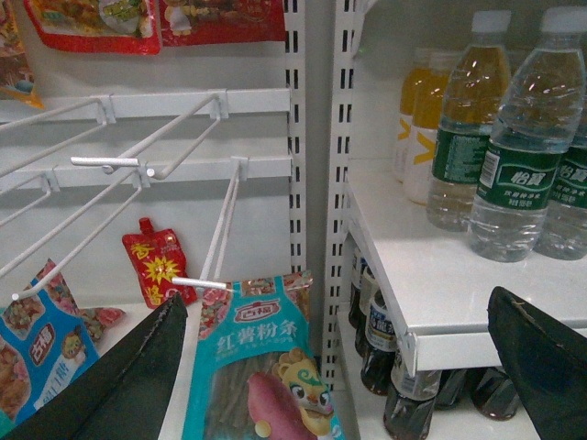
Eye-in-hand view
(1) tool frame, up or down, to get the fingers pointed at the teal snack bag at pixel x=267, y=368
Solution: down
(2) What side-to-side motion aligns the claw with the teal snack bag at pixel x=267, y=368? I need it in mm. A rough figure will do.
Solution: left: 53
